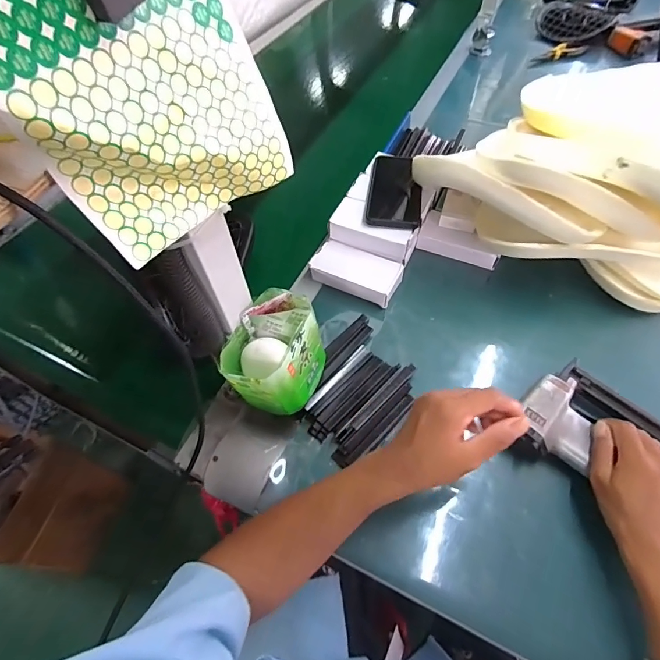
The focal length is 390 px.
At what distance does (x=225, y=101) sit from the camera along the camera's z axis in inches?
9.58

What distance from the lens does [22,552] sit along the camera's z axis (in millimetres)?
866

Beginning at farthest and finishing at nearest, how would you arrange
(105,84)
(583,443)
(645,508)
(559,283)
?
(559,283) > (583,443) > (645,508) > (105,84)

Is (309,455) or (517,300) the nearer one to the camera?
(309,455)

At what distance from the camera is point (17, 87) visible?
163 millimetres

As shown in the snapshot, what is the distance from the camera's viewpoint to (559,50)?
0.981 metres

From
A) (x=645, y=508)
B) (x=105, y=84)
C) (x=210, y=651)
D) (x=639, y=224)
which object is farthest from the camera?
(x=639, y=224)

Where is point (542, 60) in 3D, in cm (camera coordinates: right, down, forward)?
(54.0, -68.6, 99.9)

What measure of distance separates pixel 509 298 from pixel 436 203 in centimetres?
19.3

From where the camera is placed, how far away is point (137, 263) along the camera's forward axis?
0.239m

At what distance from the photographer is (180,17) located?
0.213 meters

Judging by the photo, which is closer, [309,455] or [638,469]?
[638,469]

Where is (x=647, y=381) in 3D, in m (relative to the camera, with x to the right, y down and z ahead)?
(0.405, 0.066, 0.500)

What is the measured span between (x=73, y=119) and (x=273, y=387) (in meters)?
0.254

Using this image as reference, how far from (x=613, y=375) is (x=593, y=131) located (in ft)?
1.025

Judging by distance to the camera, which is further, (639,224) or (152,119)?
(639,224)

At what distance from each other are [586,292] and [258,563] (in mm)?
543

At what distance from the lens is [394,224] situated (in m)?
0.558

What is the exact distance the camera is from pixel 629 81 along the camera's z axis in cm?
49.9

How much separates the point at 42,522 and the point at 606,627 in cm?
107.3

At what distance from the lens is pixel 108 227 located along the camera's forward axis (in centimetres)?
22.7

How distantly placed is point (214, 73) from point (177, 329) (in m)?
0.358

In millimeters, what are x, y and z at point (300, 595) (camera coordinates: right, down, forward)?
(-37, 338, 499)
